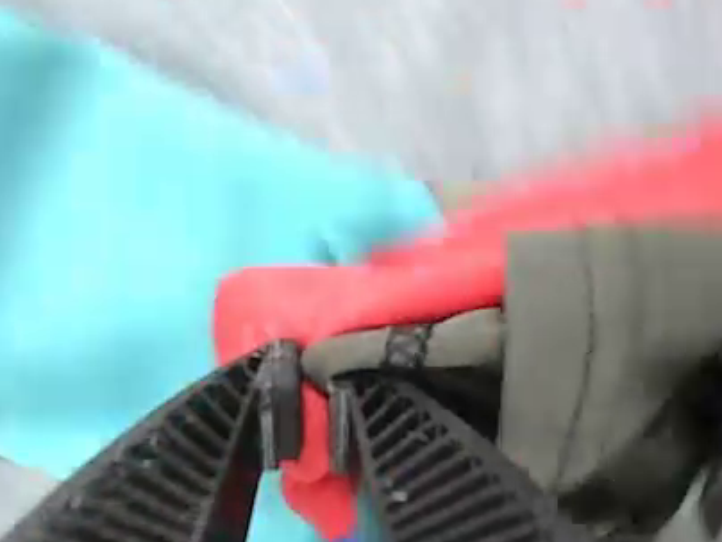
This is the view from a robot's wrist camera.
The depth of pixel column 592, row 92 is 9.5 inches.
The camera sees pixel column 165, row 65 at a depth of 8.9 inches.
In this image, the depth of pixel column 159, row 38 is roughly 8.9 inches.
In camera coordinates, pixel column 660, row 27 has a depth of 9.5 inches.
The distance of pixel column 159, row 38 from pixel column 592, row 92 is about 5.0 inches.
